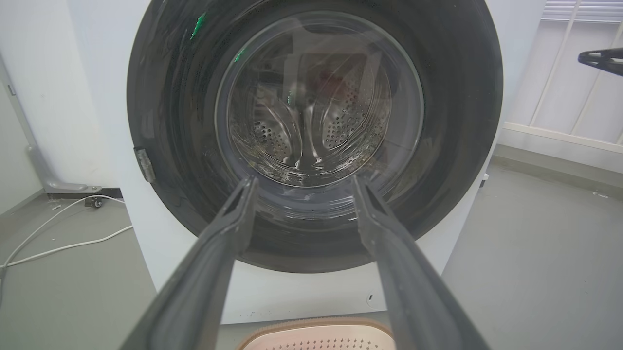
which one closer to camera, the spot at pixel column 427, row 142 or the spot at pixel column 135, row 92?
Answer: spot at pixel column 135, row 92
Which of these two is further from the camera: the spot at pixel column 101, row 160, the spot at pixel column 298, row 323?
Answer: spot at pixel column 101, row 160
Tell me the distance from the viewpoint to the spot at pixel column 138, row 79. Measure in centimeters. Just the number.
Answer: 26.9
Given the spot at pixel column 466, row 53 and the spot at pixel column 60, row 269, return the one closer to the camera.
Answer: spot at pixel column 466, row 53
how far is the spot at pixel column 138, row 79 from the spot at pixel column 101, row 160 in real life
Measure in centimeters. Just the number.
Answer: 89.4
